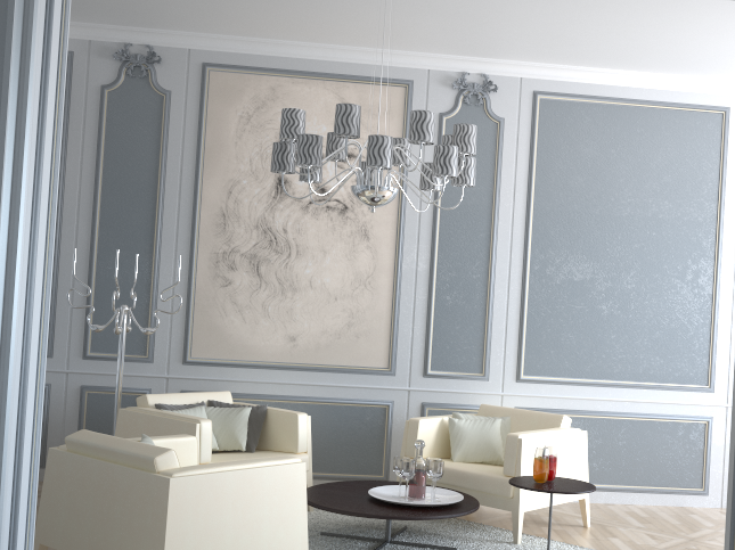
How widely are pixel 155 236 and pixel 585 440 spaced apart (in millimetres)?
2824

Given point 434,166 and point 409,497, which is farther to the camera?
point 409,497

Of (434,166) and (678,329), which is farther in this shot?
(678,329)

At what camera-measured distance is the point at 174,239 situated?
623 centimetres

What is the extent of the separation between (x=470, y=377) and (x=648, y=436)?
4.00 feet

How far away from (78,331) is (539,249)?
2.86 m

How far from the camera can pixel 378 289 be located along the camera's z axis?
6276 millimetres

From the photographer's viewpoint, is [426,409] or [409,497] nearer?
[409,497]

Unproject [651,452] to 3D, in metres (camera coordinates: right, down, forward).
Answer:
(1.81, 1.13, 6.33)

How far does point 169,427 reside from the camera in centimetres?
520

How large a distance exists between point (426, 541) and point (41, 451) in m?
2.51

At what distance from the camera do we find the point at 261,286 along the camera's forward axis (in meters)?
6.24

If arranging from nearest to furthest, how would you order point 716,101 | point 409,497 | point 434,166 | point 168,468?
point 168,468
point 434,166
point 409,497
point 716,101

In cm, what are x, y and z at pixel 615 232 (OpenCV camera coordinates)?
(158, -27, 635)

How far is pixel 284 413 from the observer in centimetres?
564

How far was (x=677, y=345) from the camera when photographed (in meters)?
6.35

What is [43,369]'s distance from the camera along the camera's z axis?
9.28 feet

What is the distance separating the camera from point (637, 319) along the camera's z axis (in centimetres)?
634

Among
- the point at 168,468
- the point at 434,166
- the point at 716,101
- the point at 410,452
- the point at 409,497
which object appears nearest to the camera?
the point at 168,468

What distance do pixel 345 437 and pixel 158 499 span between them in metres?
2.71

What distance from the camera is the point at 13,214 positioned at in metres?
2.60

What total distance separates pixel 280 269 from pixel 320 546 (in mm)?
1950

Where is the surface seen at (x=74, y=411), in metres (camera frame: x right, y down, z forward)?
(-1.75, 0.82, 6.18)
